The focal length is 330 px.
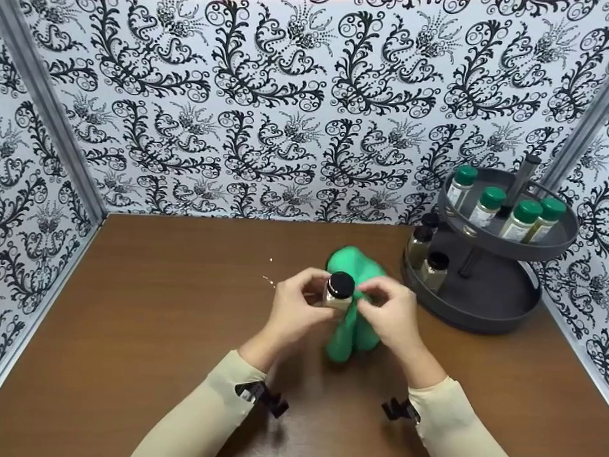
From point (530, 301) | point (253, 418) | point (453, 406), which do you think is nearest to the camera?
point (453, 406)

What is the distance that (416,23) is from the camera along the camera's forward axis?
0.594 meters

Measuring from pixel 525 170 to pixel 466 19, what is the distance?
294 millimetres

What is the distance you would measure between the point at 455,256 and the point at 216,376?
612 millimetres

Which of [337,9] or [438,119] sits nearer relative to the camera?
[337,9]

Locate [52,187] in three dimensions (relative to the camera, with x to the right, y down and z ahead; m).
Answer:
(-0.585, -0.095, 0.766)

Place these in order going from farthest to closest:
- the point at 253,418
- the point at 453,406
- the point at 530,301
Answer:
the point at 530,301 → the point at 253,418 → the point at 453,406

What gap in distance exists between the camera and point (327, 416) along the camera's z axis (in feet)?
1.906

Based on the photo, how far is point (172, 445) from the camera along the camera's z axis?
454 millimetres

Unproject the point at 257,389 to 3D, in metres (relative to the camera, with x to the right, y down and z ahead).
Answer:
(-0.069, 0.233, 0.482)

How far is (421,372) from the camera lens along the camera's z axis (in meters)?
0.489

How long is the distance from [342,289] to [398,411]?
0.205 meters

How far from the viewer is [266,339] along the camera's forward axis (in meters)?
0.497

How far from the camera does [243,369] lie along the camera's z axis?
0.480m

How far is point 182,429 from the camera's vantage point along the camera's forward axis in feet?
1.500

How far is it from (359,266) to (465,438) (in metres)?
0.284

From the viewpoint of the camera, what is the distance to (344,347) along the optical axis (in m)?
0.587

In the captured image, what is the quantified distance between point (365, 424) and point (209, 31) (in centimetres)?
75.6

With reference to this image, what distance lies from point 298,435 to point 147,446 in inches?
9.14

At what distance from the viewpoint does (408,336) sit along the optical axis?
1.631 feet

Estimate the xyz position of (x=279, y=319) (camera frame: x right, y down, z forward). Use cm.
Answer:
(-3.9, 13.9, 50.8)

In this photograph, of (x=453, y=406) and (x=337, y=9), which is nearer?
(x=453, y=406)
